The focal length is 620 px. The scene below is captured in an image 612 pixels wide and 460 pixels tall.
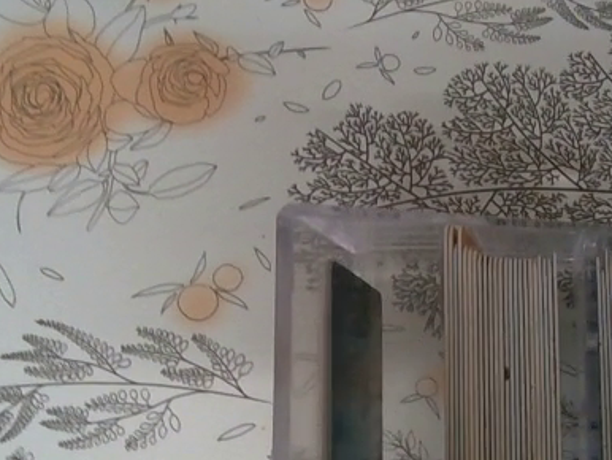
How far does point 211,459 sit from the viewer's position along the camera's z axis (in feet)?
0.562

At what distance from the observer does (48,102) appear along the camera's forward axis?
0.195 metres

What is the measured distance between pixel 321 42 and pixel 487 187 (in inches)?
2.69

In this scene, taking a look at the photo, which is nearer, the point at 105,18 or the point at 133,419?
the point at 133,419

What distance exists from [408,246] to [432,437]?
55mm

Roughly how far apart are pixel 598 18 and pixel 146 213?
154 mm

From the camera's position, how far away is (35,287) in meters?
0.183

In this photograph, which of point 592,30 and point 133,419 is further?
point 592,30

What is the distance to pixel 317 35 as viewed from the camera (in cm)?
19.8

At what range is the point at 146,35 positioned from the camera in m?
0.199

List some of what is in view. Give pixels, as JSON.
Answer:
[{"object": "clear plastic box", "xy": [552, 232]}, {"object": "dark grey credit card", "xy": [354, 448]}]

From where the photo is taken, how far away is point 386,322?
178 mm

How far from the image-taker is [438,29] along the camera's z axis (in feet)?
0.648

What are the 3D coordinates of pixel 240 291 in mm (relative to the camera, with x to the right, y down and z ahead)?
(-19, 18, 181)

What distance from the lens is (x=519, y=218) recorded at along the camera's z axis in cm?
18.4

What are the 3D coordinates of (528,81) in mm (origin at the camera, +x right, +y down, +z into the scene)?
(70, -46, 193)

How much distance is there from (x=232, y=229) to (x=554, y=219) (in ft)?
0.317
